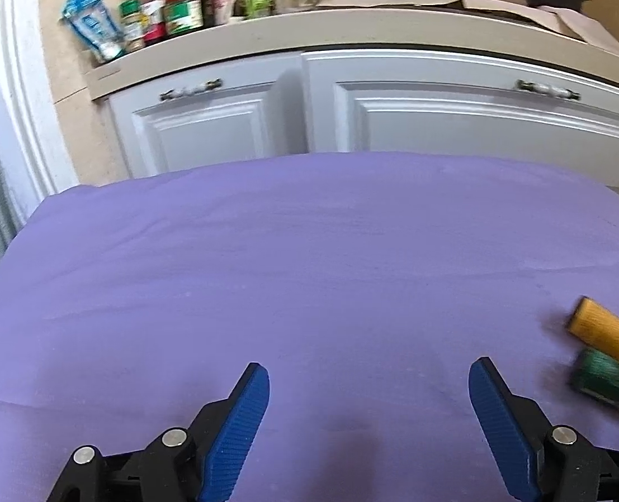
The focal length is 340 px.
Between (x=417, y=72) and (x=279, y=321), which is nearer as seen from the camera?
(x=279, y=321)

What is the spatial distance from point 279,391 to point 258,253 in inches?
4.32

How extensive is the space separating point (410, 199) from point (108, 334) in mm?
254

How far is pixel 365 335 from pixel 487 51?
1.663ft

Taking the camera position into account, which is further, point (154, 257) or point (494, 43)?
point (494, 43)

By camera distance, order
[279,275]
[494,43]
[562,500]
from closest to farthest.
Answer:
[562,500]
[279,275]
[494,43]

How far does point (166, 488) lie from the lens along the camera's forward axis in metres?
0.06

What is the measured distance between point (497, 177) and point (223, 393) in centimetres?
30.5

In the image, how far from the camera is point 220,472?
70 mm

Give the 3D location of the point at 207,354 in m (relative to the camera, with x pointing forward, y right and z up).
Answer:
(0.178, -0.058, -0.055)

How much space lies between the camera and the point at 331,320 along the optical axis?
0.19 metres

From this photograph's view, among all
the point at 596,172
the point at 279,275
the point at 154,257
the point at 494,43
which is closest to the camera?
the point at 279,275

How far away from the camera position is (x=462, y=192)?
0.915ft

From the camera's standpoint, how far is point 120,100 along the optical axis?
1.751ft

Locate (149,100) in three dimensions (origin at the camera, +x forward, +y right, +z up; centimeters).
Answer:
(53.5, -30.0, 27.4)

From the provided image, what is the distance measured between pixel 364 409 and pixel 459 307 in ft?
0.27

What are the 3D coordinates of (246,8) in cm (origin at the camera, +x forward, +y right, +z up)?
(62.0, -16.5, 54.3)

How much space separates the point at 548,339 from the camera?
0.15m

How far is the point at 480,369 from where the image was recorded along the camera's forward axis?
9.7 centimetres

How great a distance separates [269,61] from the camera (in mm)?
487

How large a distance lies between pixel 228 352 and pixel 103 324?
0.10 meters

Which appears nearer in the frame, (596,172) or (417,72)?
(417,72)

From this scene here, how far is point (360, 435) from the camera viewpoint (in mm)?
133
